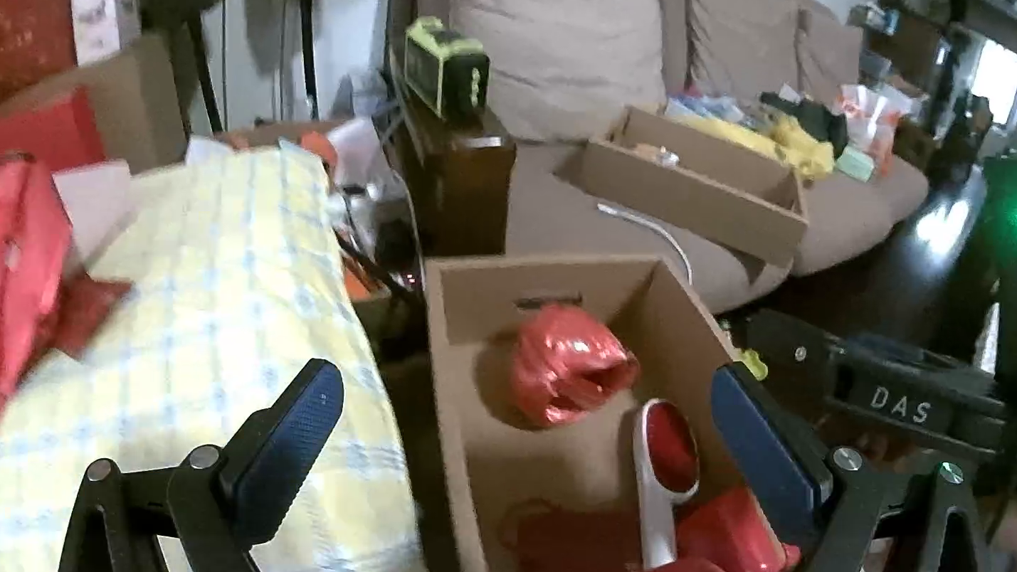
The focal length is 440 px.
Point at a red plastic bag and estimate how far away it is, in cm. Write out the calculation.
Pixel: (570, 364)
Endpoints: (517, 405), (608, 329)
Size in pixels = sqrt((608 - 517)^2 + (405 - 329)^2) = 119 px
True size: about 10.2 cm
Distance = focal length * true size / size in pixels = 440 * 10.2 / 119 = 37.7 cm
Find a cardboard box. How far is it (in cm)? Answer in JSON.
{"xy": [728, 194], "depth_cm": 59.4}
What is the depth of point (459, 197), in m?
0.449
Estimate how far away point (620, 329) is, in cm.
48.9
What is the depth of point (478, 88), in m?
0.471
